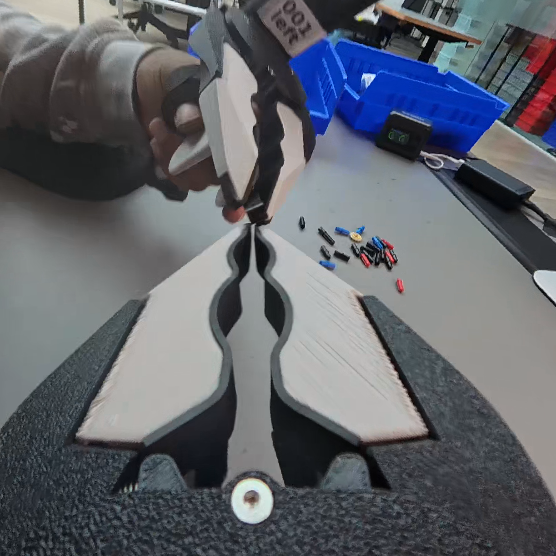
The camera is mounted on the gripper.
Operator: How far from the camera would you say the spot at (x=434, y=132) is?
Options: 13.4 inches | 27.8 inches
Robot: 27.8 inches
Operator: What's the depth to the spot at (x=208, y=263)?
Options: 4.3 inches | 2.6 inches
Robot: 4.3 inches
Operator: does the spot at (x=294, y=176) sit further than 4.9 inches away from the lens
Options: Yes | No
Robot: Yes
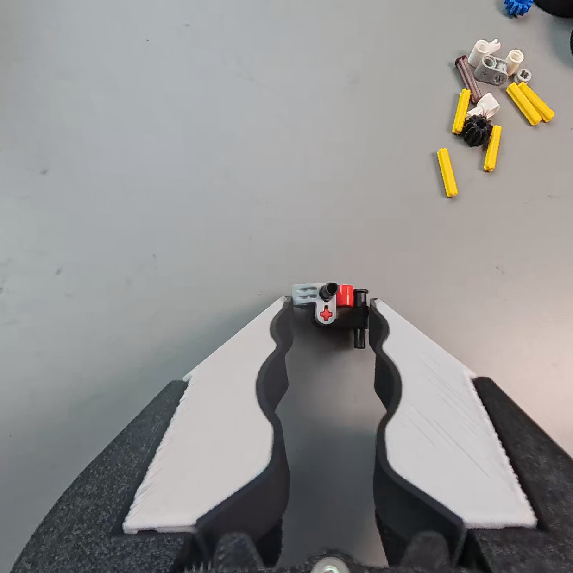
Operator: How far from the camera would you say the spot at (x=470, y=243) is?
Options: 6.5 inches | 3.1 inches
Robot: 6.5 inches
Operator: What's the depth to the spot at (x=169, y=354)?
Options: 6.0 inches | 2.9 inches
Robot: 6.0 inches
Operator: does the spot at (x=424, y=34) sit further than 3.9 inches away from the lens
Options: Yes | No
Robot: Yes
